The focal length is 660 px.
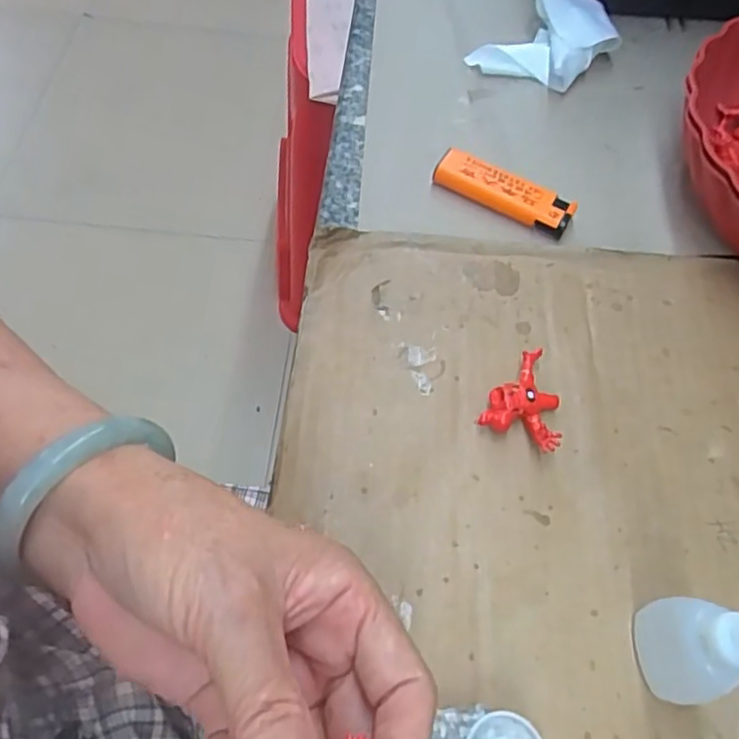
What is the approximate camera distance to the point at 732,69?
15.88 inches

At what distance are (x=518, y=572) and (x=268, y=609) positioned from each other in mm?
121

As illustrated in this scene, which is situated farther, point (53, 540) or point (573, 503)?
point (573, 503)

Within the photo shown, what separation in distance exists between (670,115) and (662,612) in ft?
1.04

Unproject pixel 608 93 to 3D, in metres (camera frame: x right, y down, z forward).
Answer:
(0.156, -0.181, 0.416)

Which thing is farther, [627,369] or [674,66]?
[674,66]

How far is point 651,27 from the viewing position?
0.46 m

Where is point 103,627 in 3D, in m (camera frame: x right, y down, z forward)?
(-0.084, 0.081, 0.216)

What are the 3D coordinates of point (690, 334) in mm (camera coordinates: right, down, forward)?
(165, -18, 329)

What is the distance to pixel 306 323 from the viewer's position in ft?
1.06

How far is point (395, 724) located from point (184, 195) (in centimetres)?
203.2

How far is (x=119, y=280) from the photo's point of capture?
1396 mm

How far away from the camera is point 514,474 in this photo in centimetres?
28.8

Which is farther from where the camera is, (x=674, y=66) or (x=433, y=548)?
(x=674, y=66)

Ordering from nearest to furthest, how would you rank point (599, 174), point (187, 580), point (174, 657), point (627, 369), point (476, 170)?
1. point (187, 580)
2. point (174, 657)
3. point (627, 369)
4. point (476, 170)
5. point (599, 174)

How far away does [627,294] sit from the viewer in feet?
1.10

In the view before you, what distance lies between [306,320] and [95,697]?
7.26 inches

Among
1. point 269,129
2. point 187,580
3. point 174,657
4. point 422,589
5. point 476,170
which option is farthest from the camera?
point 269,129

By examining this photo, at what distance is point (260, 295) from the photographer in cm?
136.5

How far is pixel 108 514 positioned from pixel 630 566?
0.669 ft

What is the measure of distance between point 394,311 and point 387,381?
0.04 meters

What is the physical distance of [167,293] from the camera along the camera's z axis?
1.41 meters

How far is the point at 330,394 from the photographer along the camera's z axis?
0.999 ft
